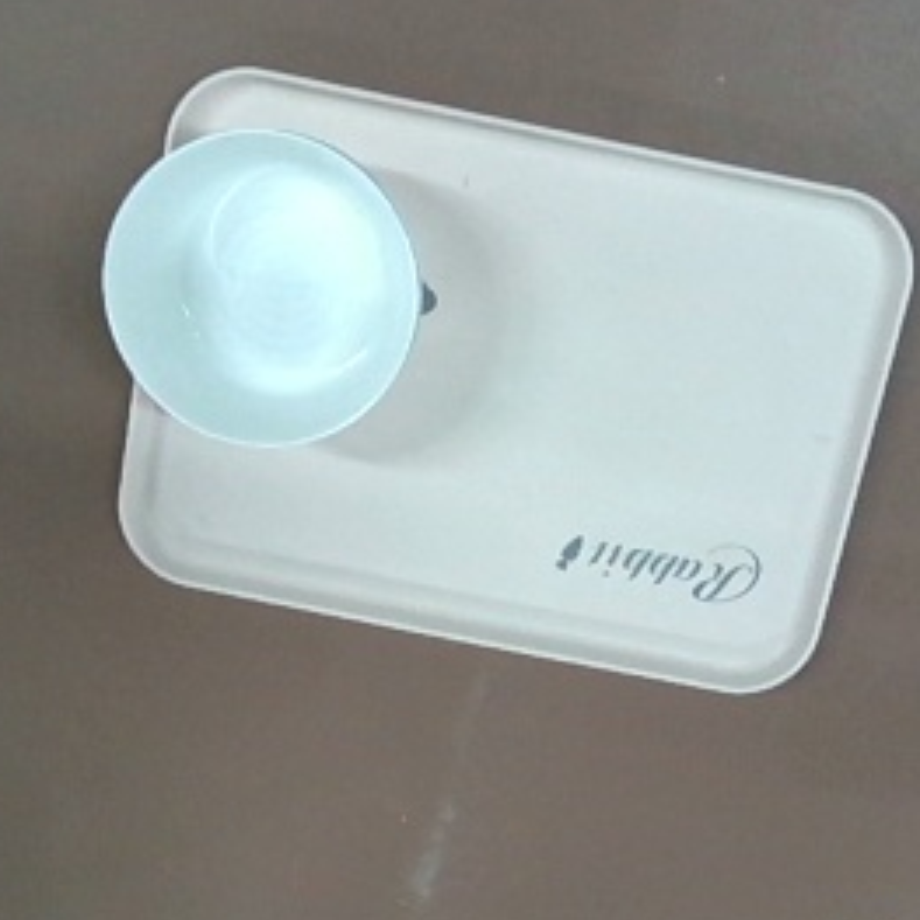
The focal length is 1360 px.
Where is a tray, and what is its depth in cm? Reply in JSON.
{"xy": [603, 473], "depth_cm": 57.8}
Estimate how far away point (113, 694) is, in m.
0.610
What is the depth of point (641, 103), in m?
0.543
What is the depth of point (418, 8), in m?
0.537
